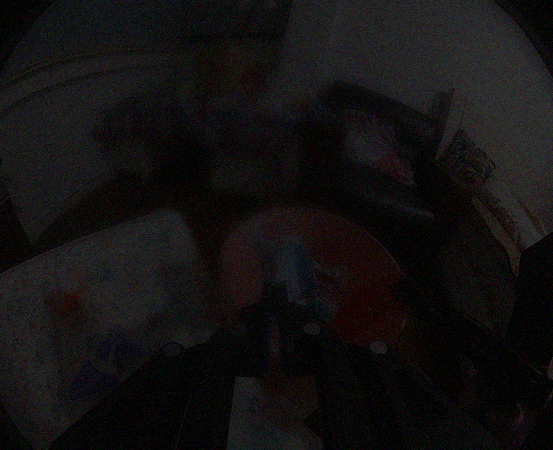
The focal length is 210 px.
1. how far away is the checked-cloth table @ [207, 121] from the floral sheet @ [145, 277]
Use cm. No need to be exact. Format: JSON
{"estimate_cm": 86}
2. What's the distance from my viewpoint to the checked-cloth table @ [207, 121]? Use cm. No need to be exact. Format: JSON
{"estimate_cm": 84}
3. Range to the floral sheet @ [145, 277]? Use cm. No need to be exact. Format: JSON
{"estimate_cm": 22}
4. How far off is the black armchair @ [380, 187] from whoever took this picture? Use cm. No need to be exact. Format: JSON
{"estimate_cm": 85}
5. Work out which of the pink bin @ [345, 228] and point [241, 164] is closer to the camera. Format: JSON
{"estimate": "pink bin @ [345, 228]"}
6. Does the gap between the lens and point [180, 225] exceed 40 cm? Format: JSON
{"estimate": false}
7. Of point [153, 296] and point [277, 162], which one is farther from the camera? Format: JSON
{"estimate": "point [277, 162]"}
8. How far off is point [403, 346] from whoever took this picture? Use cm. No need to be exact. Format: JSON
{"estimate_cm": 67}
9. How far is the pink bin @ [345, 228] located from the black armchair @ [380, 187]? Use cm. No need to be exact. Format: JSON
{"estimate_cm": 69}
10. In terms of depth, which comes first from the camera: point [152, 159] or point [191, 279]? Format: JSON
{"estimate": "point [191, 279]"}
